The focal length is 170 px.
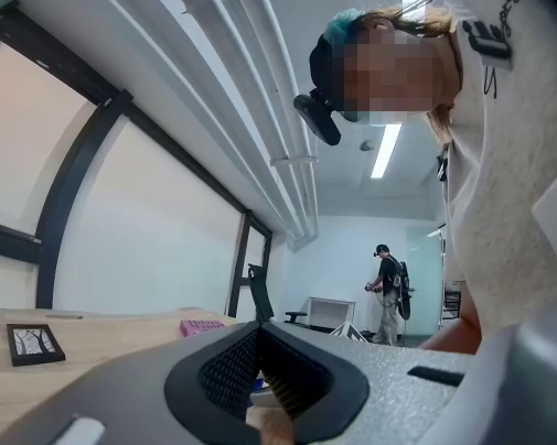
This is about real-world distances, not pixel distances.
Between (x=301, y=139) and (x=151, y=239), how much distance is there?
125.9cm

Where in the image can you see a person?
(387, 290)

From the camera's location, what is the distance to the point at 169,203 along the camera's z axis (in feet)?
3.36

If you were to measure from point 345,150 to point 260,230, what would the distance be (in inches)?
83.39

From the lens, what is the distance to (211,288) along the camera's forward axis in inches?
57.14

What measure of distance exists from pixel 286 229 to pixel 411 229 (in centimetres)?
283.5

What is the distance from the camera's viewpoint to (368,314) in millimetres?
2858

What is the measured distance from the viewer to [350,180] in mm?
3660

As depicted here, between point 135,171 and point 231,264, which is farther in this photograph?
point 231,264

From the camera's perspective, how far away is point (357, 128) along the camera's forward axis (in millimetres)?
2393

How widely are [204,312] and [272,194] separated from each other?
63.42 inches

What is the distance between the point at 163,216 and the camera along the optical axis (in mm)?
980

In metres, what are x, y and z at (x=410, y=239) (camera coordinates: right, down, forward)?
(2.855, 0.309, 3.110)

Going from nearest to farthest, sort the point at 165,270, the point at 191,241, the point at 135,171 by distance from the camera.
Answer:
the point at 135,171, the point at 165,270, the point at 191,241

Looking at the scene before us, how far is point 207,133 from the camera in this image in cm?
92.8

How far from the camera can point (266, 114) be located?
1000 millimetres

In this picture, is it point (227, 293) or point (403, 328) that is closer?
point (227, 293)

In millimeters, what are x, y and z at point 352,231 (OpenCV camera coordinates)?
(1627, 187, 3536)
